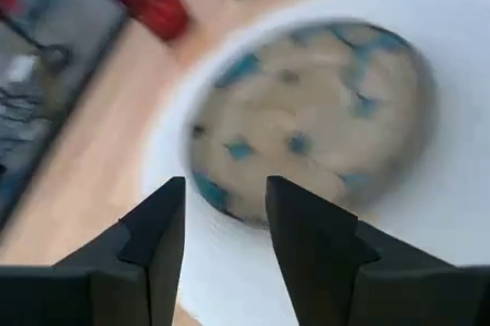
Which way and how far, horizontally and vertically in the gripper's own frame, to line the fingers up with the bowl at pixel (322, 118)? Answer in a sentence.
The gripper should go 102 mm to the right and 40 mm down.

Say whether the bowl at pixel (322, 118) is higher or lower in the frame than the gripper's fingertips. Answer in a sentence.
In the frame, the bowl at pixel (322, 118) appears higher than the gripper's fingertips.

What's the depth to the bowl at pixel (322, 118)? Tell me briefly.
Around 312 mm.

